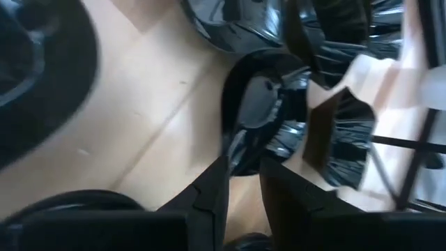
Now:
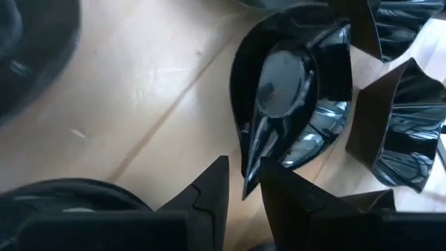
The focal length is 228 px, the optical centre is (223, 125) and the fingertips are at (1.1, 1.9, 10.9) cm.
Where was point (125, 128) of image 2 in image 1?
[124, 144]
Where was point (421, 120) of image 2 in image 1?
[356, 132]
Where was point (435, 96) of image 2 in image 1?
[364, 114]
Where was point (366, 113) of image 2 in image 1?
[316, 128]
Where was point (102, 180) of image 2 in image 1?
[103, 189]
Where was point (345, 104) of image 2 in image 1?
[303, 124]
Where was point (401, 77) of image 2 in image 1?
[341, 99]
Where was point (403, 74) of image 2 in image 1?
[342, 98]
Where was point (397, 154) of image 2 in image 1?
[339, 160]
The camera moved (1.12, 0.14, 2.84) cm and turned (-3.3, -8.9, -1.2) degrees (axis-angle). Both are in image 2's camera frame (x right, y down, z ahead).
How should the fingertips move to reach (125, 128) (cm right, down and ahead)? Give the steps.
Match in image 1: (124, 144)
Lens distortion: small
With the camera's turn undone = (124, 144) rotated by (3.3, 8.9, 1.2) degrees = (164, 129)
Disparity in x = 164 - 125 = 39 px
Pixels from centre = 164 - 223 = -59 px
Depth = (focal length · move right - pixels from centre · move ahead) / disparity = (228 · 1.12 - (-59) · 2.84) / 39 = (255.36 - (-167.56)) / 39 = 422.92 / 39 = 10.8 cm
Right of the camera = (x - centre x) · depth / focal length = (125 - 223) · 10.8 / 228 = -4.6 cm
Down from the camera = (y - centre y) · depth / focal length = (128 - 125) · 10.8 / 228 = 0.1 cm
From the fingertips = (right, down, depth) - fingertips = (-4.6, 0.1, 10.8) - (1.1, 1.9, 10.9) = (-5.7, -1.8, -0.1) cm
Between the fingers? no
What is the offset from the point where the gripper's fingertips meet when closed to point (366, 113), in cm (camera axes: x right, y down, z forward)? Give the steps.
Match in image 1: (316, 128)
Lens distortion: small
With the camera's turn undone = (316, 128) rotated by (3.3, 8.9, 1.2) degrees = (361, 117)
Disparity in x = 361 - 366 = -5 px, too small to triangulate
Depth by eye ≈ 17.8 cm
Right of the camera = (x - centre x) · depth / focal length = (366 - 223) · 17.8 / 228 = 11.2 cm
Down from the camera = (y - centre y) · depth / focal length = (113 - 125) · 17.8 / 228 = -0.9 cm
From the fingertips = (right, down, depth) - fingertips = (11.2, -0.9, 17.8) - (1.1, 1.9, 10.9) = (10.1, -2.8, 6.9) cm
Between the fingers? no
